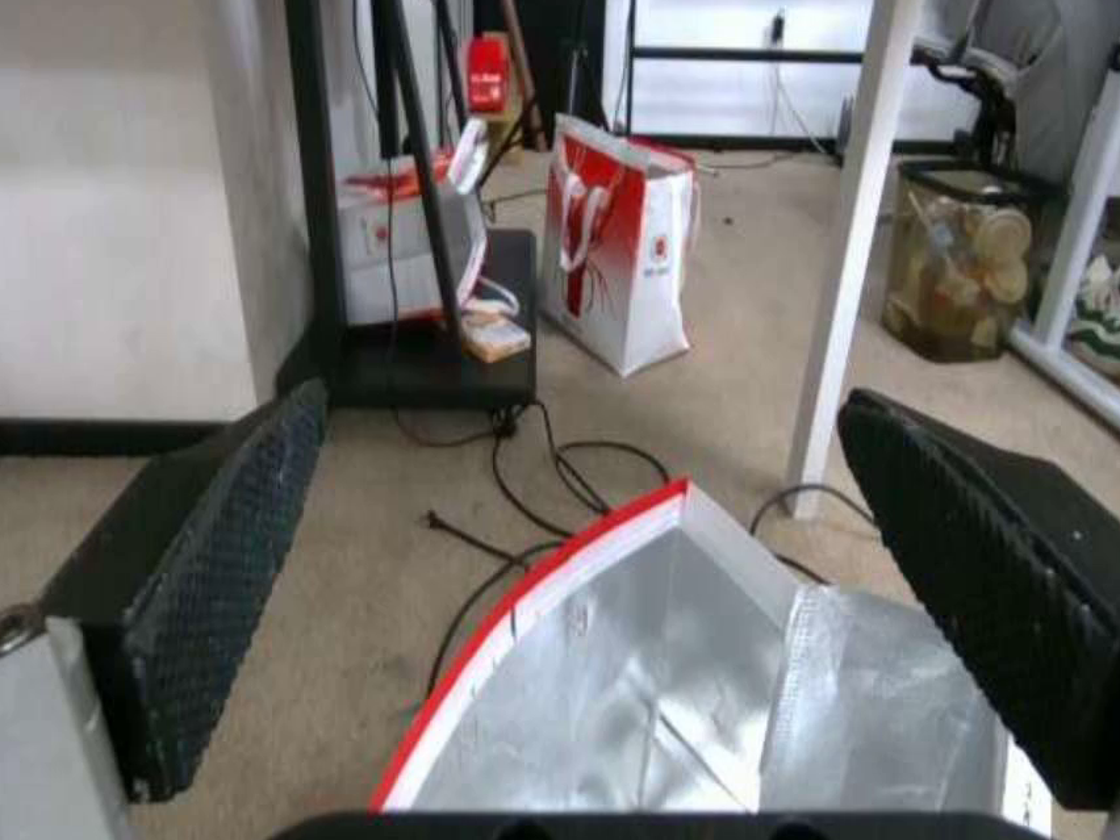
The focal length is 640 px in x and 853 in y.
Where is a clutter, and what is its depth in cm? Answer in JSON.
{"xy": [623, 197], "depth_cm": 112.2}
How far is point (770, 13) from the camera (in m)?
2.62
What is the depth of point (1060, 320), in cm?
121.8
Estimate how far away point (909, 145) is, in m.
2.78
